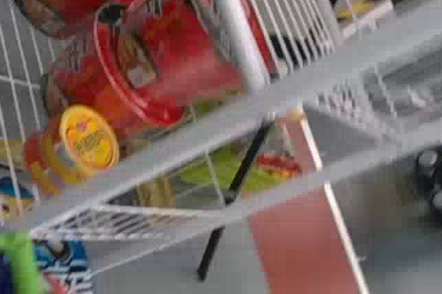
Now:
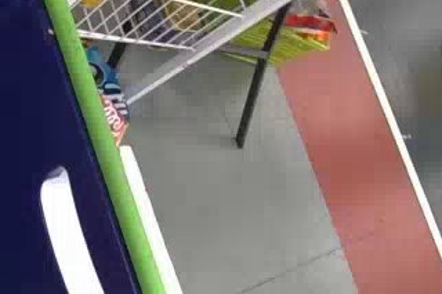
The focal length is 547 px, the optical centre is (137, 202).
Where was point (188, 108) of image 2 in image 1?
hidden
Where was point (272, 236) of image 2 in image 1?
out of view
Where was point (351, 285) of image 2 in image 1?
out of view
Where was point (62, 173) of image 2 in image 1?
out of view
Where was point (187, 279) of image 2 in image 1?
out of view
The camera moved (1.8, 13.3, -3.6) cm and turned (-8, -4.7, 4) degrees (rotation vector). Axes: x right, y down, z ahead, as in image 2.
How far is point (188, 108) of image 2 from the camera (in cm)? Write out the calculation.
Match in image 1: hidden, so can't triangulate
Estimated depth ≈ 133.7 cm
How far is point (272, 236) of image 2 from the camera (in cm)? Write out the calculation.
Match in image 1: out of view, so can't triangulate
Estimated depth ≈ 141.9 cm
